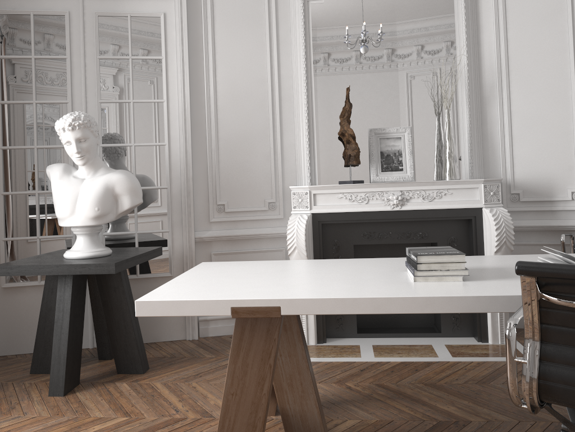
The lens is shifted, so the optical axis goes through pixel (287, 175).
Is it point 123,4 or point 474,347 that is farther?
point 123,4

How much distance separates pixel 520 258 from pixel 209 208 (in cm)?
231

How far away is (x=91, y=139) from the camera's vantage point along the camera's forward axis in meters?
3.10

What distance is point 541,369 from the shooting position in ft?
4.47

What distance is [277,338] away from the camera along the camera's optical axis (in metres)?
1.84

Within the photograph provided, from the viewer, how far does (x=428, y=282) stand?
194 cm

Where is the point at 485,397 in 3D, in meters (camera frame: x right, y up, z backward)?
(1.04, -1.16, -2.60)

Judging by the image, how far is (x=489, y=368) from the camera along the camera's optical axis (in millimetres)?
3000

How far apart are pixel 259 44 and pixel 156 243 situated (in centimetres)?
177

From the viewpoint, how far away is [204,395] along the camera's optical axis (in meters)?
2.76

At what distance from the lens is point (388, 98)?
12.9 feet

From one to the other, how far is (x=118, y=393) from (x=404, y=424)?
1.60 metres

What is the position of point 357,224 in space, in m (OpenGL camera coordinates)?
(0.52, -0.36, -3.68)

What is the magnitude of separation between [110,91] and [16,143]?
0.77 meters

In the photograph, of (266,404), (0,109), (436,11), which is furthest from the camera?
(436,11)

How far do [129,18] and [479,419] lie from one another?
3.48 m

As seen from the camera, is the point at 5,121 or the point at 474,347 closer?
the point at 474,347

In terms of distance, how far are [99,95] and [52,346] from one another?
1.81 m

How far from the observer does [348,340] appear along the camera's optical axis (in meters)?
3.63

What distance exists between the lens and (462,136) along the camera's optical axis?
3.86 m

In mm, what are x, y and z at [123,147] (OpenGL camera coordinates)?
(-1244, 212, -3772)

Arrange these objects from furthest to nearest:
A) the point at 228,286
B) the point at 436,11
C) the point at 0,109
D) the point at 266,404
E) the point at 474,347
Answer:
the point at 436,11, the point at 0,109, the point at 474,347, the point at 228,286, the point at 266,404

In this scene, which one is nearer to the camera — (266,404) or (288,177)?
(266,404)
